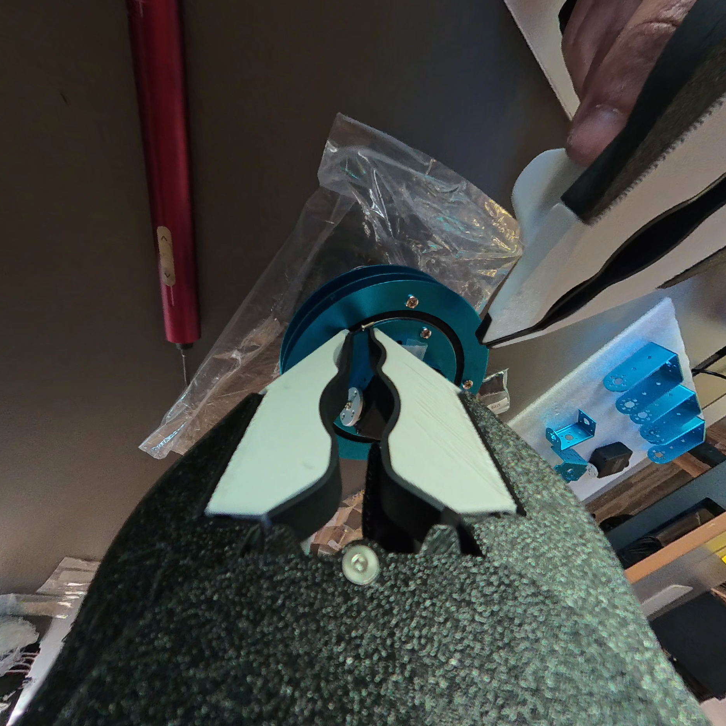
distance from camera to pixel (274, 239)?
A: 8in
B: 21in
C: 5in
D: 13in

A

distance from camera to pixel (29, 262)?
A: 3in
B: 4in
C: 7in
D: 10in

C

distance from camera to pixel (4, 577)?
A: 11in
B: 62in
C: 20in
D: 35in

A

distance from camera to pixel (602, 444)?
A: 8in
B: 35in
C: 4in
D: 16in

D

distance from camera to pixel (681, 389)?
A: 14in
B: 7in

A

distance from camera to pixel (723, 241)?
A: 7in
B: 3in
C: 4in

C

At what distance from the camera does pixel (68, 618) appear?
A: 13in
B: 22in

A

